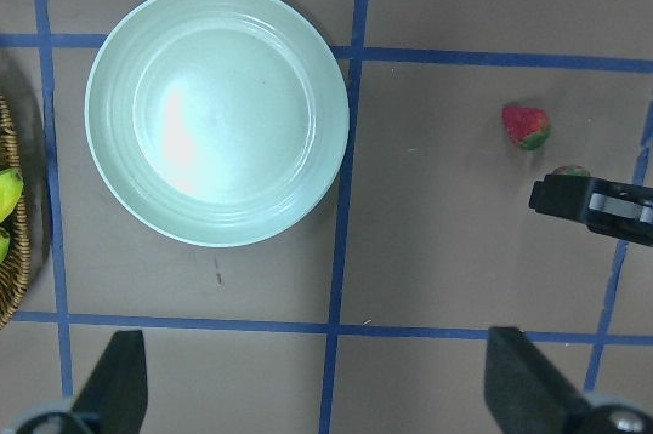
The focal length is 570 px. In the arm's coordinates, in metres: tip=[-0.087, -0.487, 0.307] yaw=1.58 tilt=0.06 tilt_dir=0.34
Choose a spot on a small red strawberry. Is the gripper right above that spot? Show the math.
Small red strawberry: at (527, 125)
Going straight down, the gripper lands at: (289, 152)
Gap right in the image ≈ 0.177 m
Gap up in the image ≈ 0.020 m
Image right, in the arm's axes = (cos(yaw), sin(yaw)) = (cos(1.58), sin(1.58)) = (-0.009, 1.000)
Image up, in the arm's axes = (-sin(yaw), cos(yaw)) = (-1.000, -0.009)
Move = gap right × image right + gap up × image up = 0.177 × (-0.009, 1.000) + 0.020 × (-1.000, -0.009) = (-0.022, 0.177) m
Target = tip + move = (-0.087, -0.487) + (-0.022, 0.177) = (-0.109, -0.310) m
Distance to move = √((-0.022)² + 0.177²) = 0.178 m
Lined up (within 0.02 m)? 0.178 ≥ 0.02, so no
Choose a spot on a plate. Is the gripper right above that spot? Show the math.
Plate: at (217, 101)
Going straight down, the gripper lands at: (289, 152)
Gap right in the image ≈ -0.055 m
Gap up in the image ≈ 0.041 m
Image right, in the arm's axes = (cos(yaw), sin(yaw)) = (cos(1.58), sin(1.58)) = (-0.009, 1.000)
Image up, in the arm's axes = (-sin(yaw), cos(yaw)) = (-1.000, -0.009)
Move = gap right × image right + gap up × image up = -0.055 × (-0.009, 1.000) + 0.041 × (-1.000, -0.009) = (-0.041, -0.055) m
Target = tip + move = (-0.087, -0.487) + (-0.041, -0.055) = (-0.128, -0.542) m
Distance to move = √((-0.041)² + (-0.055)²) = 0.069 m
Lined up (within 0.02 m)? 0.069 ≥ 0.02, so no
